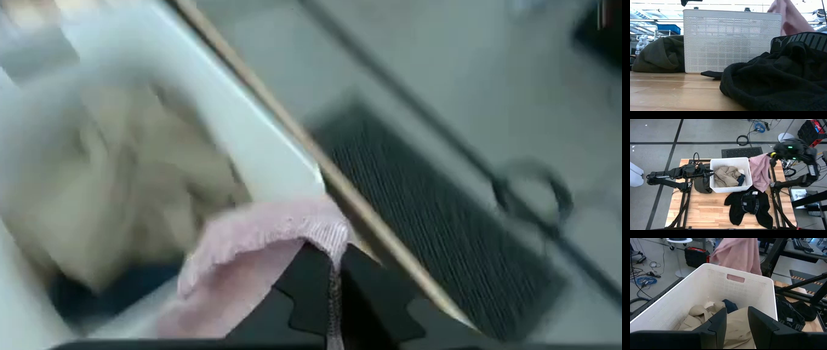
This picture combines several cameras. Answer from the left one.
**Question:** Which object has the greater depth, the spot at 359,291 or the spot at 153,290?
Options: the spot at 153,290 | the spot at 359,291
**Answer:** the spot at 153,290

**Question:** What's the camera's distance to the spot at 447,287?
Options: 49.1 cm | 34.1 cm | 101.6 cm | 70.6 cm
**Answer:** 70.6 cm

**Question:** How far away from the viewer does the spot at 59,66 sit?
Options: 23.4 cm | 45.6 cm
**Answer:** 45.6 cm

